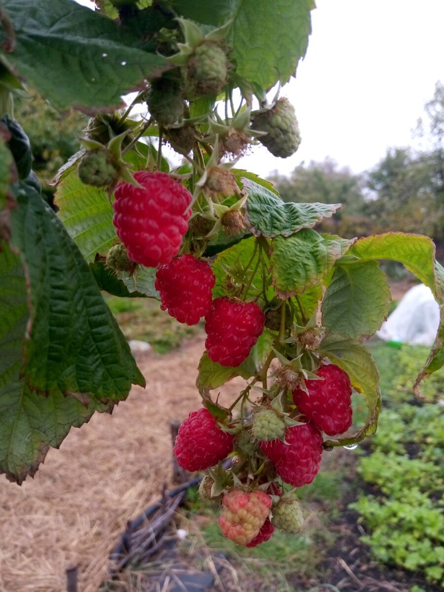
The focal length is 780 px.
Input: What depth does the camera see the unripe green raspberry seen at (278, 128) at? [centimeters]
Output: 20.6cm or so.
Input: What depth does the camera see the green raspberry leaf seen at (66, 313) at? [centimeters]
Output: 19.1cm or so.
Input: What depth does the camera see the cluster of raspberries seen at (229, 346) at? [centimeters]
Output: 22.0cm or so.
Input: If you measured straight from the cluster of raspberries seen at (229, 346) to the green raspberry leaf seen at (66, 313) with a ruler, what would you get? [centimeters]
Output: 5.0cm
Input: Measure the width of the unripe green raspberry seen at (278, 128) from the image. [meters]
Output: My estimate is 0.012m.
